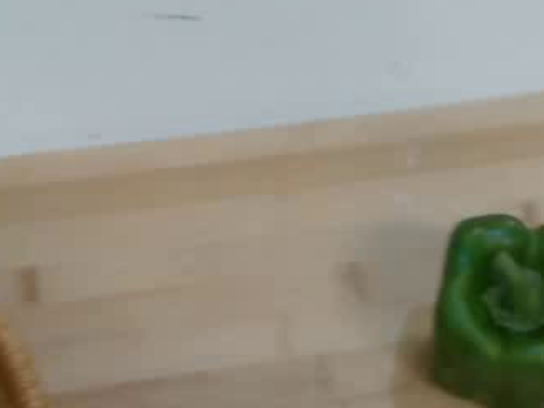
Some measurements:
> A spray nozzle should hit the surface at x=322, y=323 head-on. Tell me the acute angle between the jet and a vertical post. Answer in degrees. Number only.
0
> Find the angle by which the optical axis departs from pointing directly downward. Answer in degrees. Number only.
38
